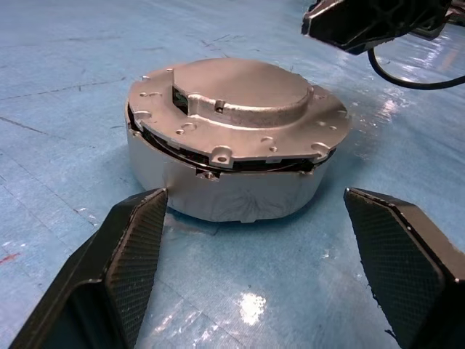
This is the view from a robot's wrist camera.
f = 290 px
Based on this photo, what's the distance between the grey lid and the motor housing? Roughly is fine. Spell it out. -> Three centimetres
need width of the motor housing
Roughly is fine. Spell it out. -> Eight centimetres
